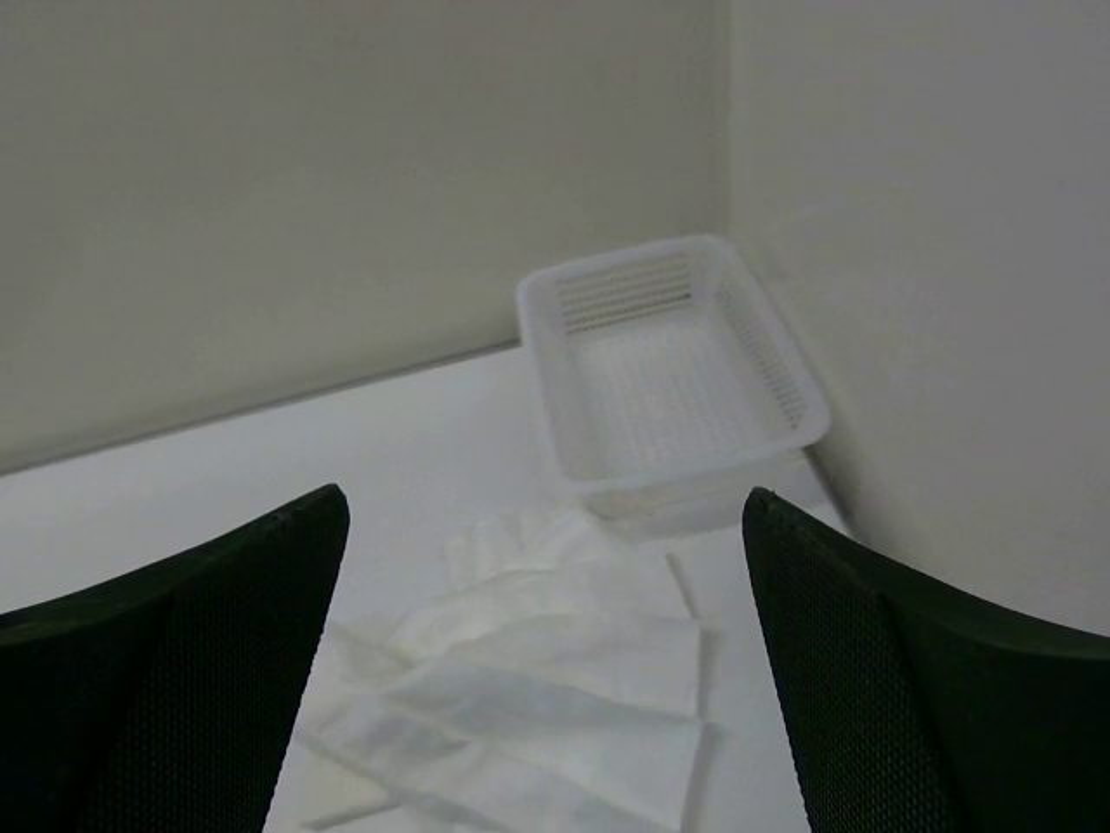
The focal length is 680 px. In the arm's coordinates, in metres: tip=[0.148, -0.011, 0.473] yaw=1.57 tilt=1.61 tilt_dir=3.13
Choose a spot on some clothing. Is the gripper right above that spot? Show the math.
Clothing: at (540, 679)
Spot straight below the gripper: below the picture
Error right in the picture ≈ -0.093 m
Error up in the picture ≈ 0.121 m
Picture right, in the arm's axes = (cos(yaw), sin(yaw)) = (cos(1.57), sin(1.57)) = (0.001, 1.000)
Picture up, in the arm's axes = (-sin(yaw), cos(yaw)) = (-1.000, 0.001)
Move = error right × picture right + error up × picture up = -0.093 × (0.001, 1.000) + 0.121 × (-1.000, 0.001) = (-0.121, -0.093) m
New position = tip + move = (0.148, -0.011) + (-0.121, -0.093) = (0.027, -0.104) m
Length of the move = √((-0.121)² + (-0.093)²) = 0.153 m
Lined up (within 0.02 m)? 0.153 ≥ 0.02, so no
